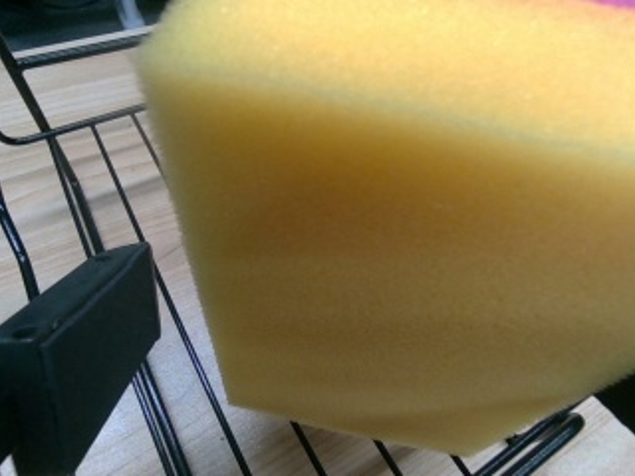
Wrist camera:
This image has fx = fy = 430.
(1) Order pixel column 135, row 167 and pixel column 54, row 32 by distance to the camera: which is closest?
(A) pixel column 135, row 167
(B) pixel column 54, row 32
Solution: A
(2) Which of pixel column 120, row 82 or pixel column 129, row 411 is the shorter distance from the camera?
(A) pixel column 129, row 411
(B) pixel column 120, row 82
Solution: A
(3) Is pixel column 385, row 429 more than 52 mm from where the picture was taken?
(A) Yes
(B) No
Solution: A
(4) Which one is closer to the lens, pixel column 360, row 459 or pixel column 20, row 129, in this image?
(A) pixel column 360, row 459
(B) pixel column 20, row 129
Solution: A
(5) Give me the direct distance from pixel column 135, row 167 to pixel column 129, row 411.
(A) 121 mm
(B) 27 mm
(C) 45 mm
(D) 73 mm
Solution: A
